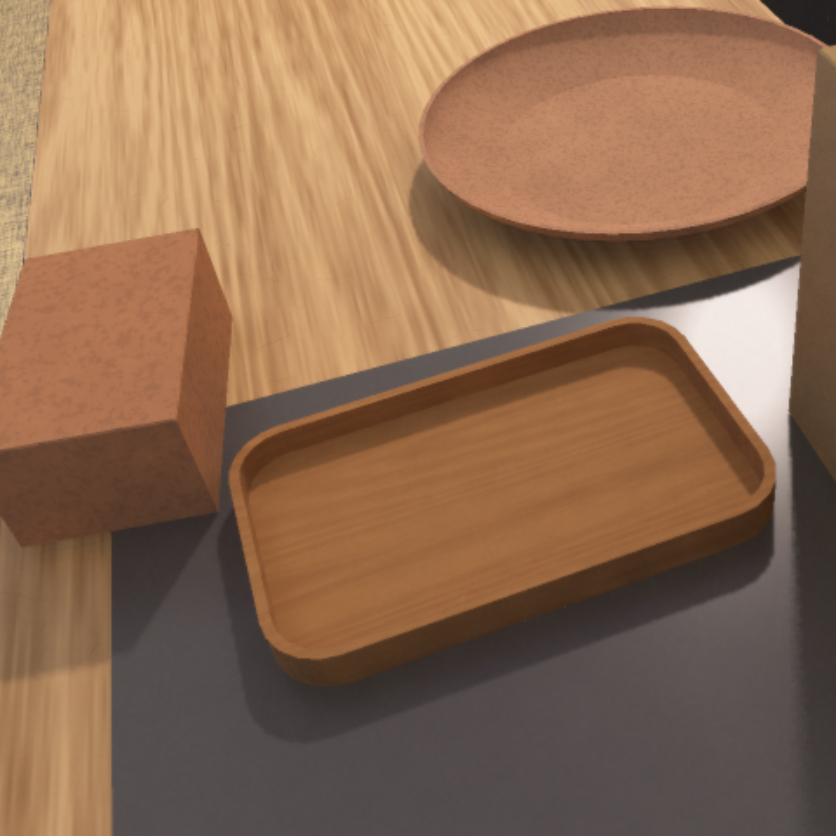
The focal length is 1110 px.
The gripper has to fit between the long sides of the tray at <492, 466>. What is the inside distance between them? 12 centimetres
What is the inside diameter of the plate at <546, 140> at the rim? 25 centimetres
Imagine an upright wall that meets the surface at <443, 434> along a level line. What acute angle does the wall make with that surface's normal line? 0°
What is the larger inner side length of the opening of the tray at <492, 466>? 20 centimetres
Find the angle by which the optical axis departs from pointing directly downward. 47°
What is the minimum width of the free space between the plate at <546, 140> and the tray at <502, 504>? 6 centimetres
